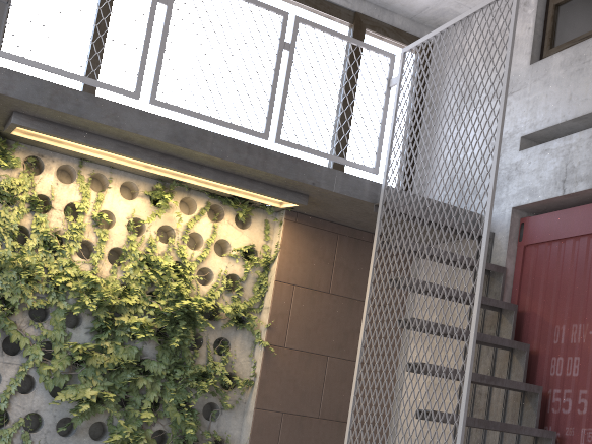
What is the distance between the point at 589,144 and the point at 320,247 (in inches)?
90.0

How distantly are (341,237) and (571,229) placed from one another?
6.43 ft

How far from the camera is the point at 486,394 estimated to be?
632 centimetres

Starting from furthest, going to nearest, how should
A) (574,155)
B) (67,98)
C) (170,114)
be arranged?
(170,114) > (574,155) > (67,98)

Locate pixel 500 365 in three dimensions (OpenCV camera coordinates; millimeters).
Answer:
(1472, 1030, 6275)

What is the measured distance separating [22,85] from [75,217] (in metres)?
1.43

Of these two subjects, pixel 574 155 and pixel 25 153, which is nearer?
pixel 574 155

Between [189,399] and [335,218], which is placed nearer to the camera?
[189,399]

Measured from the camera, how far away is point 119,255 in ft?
22.0

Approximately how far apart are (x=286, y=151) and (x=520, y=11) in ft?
7.14

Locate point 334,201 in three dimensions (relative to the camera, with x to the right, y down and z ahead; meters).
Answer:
(0.29, -0.15, 6.66)

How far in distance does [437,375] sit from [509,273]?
5.24 ft

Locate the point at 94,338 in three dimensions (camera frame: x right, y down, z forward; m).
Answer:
(-1.44, 0.85, 6.49)

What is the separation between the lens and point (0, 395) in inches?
244

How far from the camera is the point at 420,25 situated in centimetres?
817

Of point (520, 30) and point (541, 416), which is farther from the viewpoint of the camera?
point (520, 30)

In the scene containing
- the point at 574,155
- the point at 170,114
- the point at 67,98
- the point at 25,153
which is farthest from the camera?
the point at 170,114

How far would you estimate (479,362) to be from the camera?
6499 millimetres

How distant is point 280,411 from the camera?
686cm

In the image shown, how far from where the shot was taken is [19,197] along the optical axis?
6375 millimetres

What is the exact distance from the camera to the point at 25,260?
20.7 ft

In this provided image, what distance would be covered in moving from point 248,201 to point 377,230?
3.90 ft

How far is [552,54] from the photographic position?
6.76 metres
